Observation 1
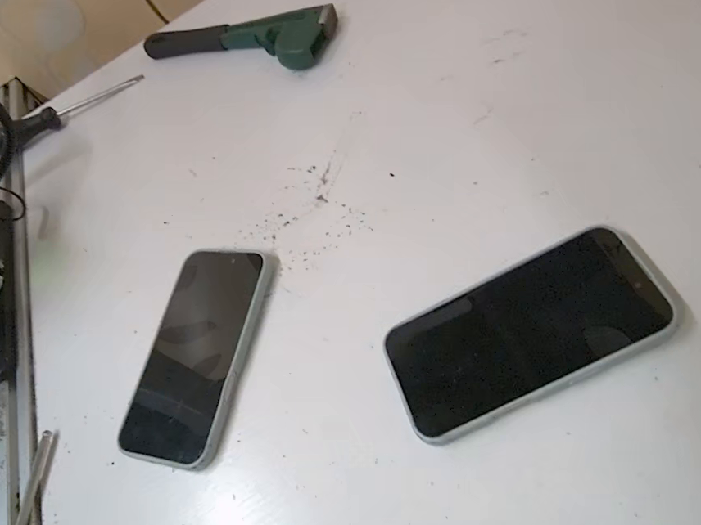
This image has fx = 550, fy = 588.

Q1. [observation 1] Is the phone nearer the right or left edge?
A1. Right.

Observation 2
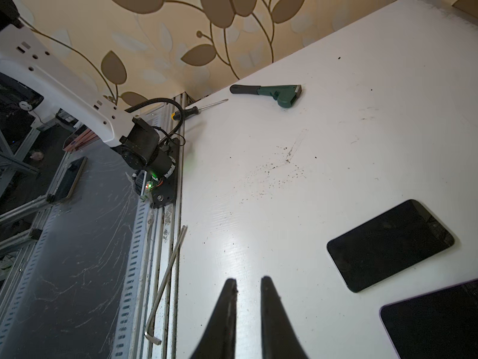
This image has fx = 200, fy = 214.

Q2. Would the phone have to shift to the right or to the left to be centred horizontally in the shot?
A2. Left.

